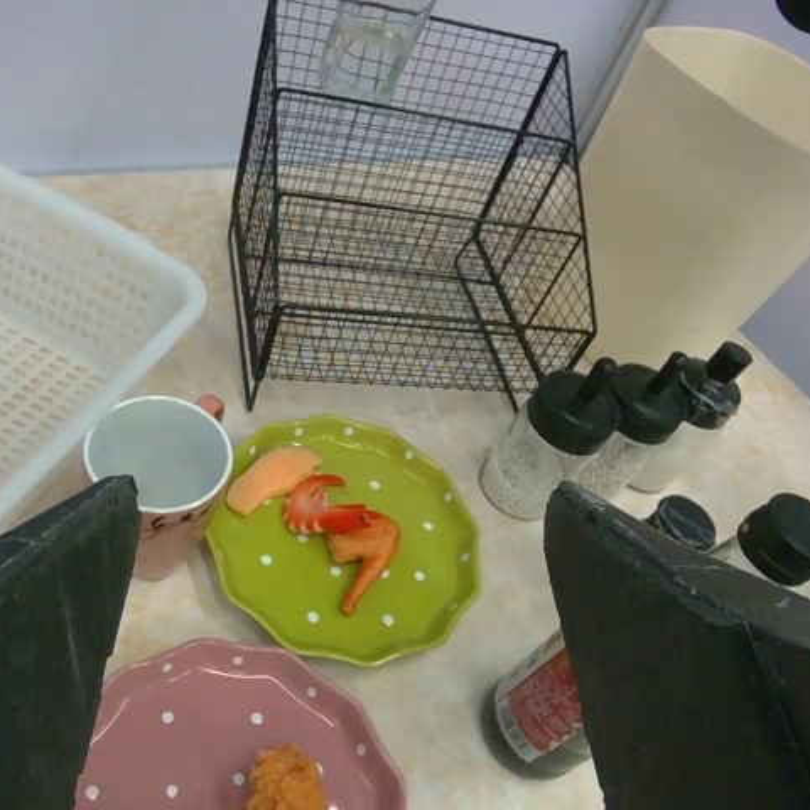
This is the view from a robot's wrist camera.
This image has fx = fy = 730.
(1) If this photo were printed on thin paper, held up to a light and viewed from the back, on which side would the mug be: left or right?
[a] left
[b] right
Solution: b
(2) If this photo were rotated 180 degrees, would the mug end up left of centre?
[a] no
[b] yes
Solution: a
